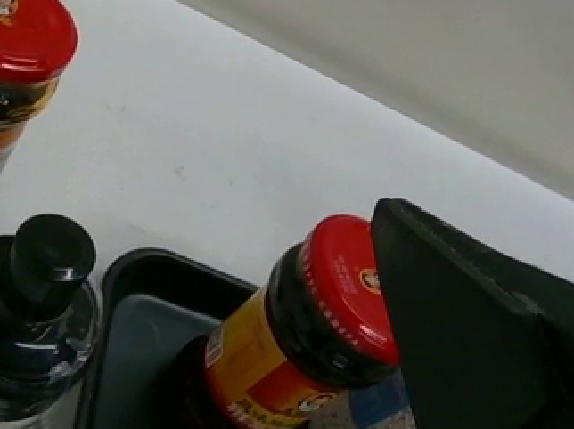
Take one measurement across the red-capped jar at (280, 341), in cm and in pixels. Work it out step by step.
True size ≈ 5.3 cm
Opposite edges: (246, 302), (331, 398)
Size in the image = sqrt((331 - 246)^2 + (398 - 302)^2) = 128 px
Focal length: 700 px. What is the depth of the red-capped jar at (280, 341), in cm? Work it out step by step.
Depth = focal length * true size / size in the image = 700 * 5.3 / 128 = 29.0 cm
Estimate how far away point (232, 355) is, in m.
0.308
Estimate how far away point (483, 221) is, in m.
0.650
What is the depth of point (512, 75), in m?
0.705
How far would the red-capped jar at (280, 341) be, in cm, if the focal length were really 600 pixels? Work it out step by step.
Depth = focal length * true size / size in the image = 600 * 5.3 / 128 = 24.8 cm
